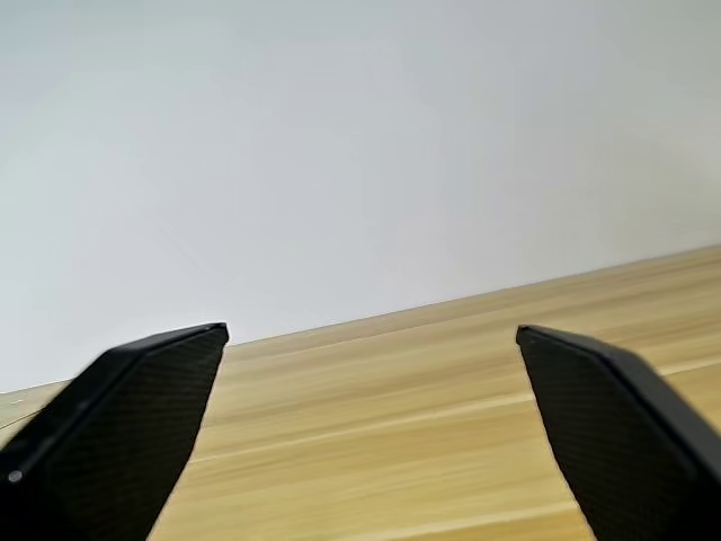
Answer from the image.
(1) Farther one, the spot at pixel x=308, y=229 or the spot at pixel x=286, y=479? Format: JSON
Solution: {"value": "spot at pixel x=308, y=229"}
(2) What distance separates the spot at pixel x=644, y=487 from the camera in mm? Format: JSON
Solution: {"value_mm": 55}
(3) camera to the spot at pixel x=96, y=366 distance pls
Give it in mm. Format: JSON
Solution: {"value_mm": 61}
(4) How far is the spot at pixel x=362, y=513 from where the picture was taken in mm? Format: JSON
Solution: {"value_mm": 216}
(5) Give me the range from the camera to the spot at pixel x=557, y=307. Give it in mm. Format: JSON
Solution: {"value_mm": 511}
